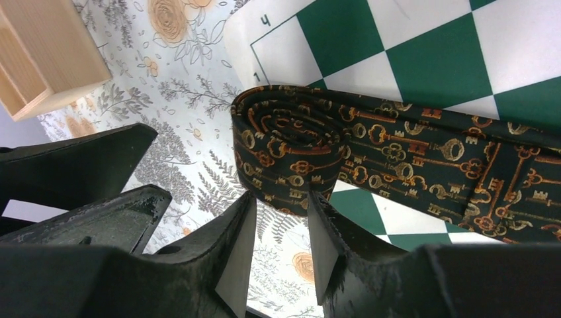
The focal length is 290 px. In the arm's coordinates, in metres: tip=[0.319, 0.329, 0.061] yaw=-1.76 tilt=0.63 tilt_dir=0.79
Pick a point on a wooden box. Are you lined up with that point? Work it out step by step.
Wooden box: pixel (53, 67)
Where the gripper would land if lowered vertically: (289, 189)
Gap right in the picture ≈ -0.235 m
Gap up in the picture ≈ 0.041 m
Picture right, in the arm's axes = (cos(yaw), sin(yaw)) = (cos(-1.76), sin(-1.76)) = (-0.188, -0.982)
Picture up, in the arm's axes = (-sin(yaw), cos(yaw)) = (0.982, -0.188)
Move = gap right × picture right + gap up × picture up = -0.235 × (-0.188, -0.982) + 0.041 × (0.982, -0.188) = (0.084, 0.223) m
New position = tip + move = (0.319, 0.329) + (0.084, 0.223) = (0.403, 0.552) m
Distance to move = √(0.084² + 0.223²) = 0.238 m
Lined up (within 0.02 m)? 0.238 ≥ 0.02, so no
